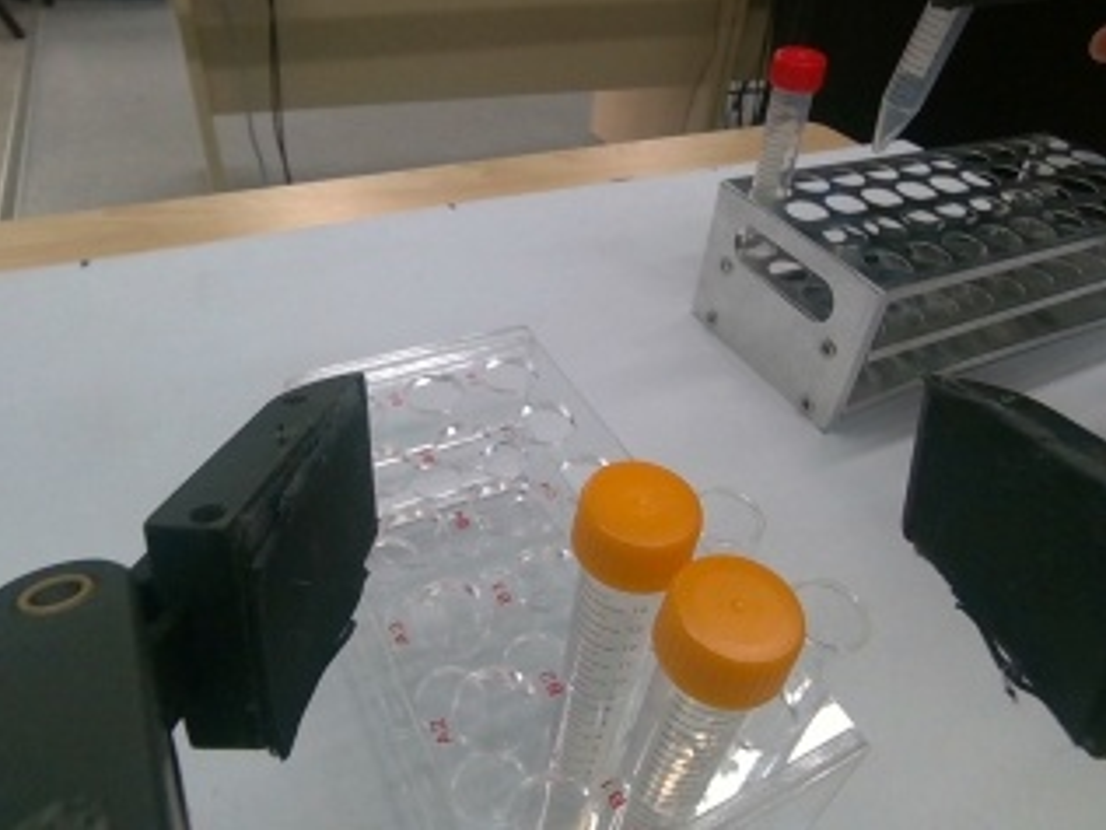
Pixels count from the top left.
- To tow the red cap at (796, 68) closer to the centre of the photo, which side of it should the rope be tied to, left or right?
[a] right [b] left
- b
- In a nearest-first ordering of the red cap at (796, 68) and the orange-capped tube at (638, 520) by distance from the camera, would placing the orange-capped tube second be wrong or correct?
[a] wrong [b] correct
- a
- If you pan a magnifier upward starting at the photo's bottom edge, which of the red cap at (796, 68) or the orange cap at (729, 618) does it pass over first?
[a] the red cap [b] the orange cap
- b
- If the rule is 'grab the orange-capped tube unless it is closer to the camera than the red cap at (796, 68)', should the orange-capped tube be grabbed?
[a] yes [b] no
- b
